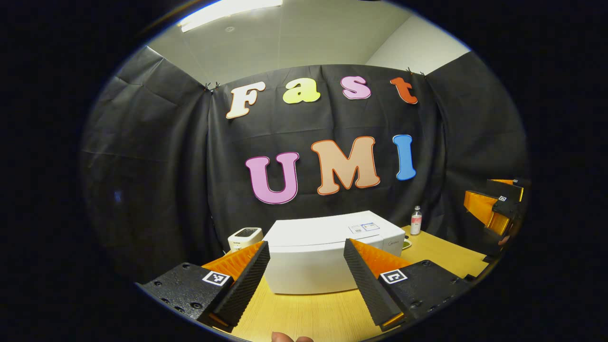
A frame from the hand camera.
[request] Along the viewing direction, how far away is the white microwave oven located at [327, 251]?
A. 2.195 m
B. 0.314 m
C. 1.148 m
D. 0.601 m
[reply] B
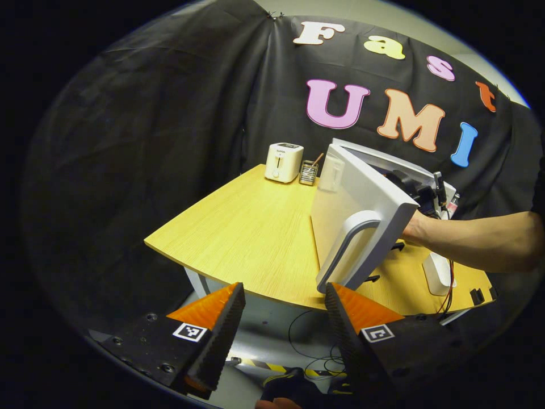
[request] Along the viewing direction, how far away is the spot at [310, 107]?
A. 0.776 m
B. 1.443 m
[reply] A
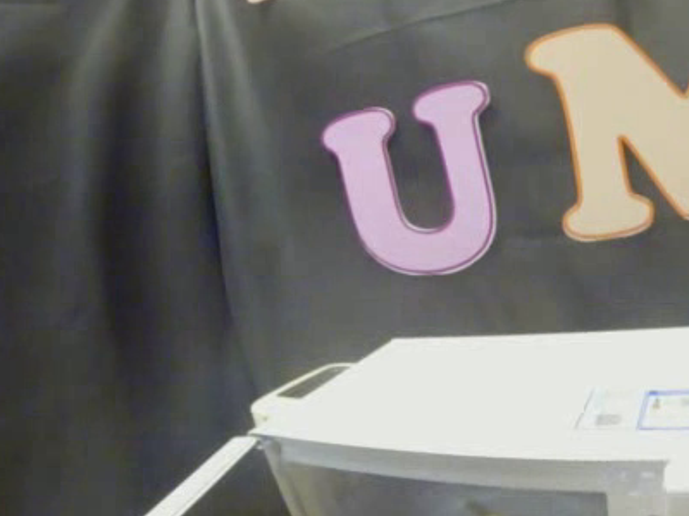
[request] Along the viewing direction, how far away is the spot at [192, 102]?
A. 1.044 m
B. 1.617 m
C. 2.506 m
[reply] A
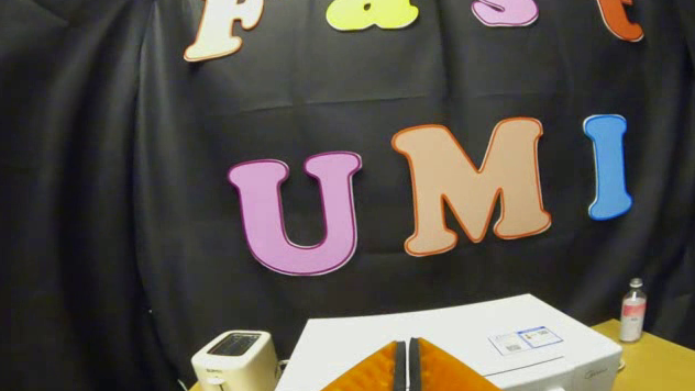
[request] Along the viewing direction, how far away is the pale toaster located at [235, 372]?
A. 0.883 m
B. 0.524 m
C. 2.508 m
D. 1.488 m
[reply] B
